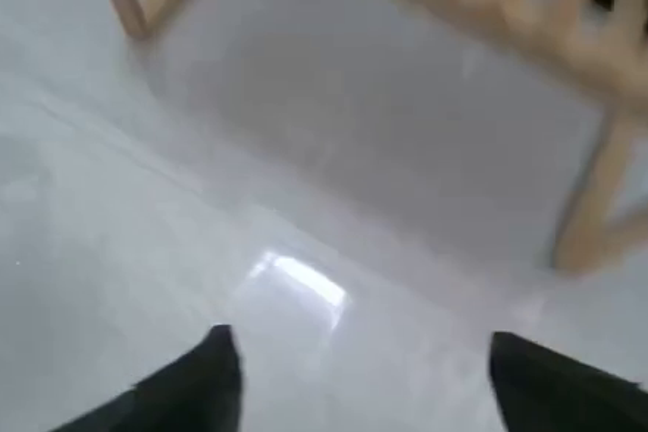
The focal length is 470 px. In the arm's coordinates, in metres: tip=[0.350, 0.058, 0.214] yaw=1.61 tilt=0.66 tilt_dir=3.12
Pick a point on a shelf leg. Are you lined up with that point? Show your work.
Shelf leg: pixel (592, 207)
Spot straight below the gripper: (327, 387)
Offset right in the image: about 0.213 m
Offset up in the image: about 0.140 m
Image right, in the arm's axes = (cos(yaw), sin(yaw)) = (cos(1.61), sin(1.61)) = (-0.039, 0.999)
Image up, in the arm's axes = (-sin(yaw), cos(yaw)) = (-0.999, -0.039)
Move = offset right * image right + offset up * image up = 0.213 * (-0.039, 0.999) + 0.140 * (-0.999, -0.039) = (-0.148, 0.207) m
Goal = tip + move = (0.350, 0.058) + (-0.148, 0.207) = (0.202, 0.265) m
Distance to move = sqrt((-0.148)^2 + 0.207^2) = 0.254 m
Lined up (within 0.02 m)? 0.254 >= 0.02, so no
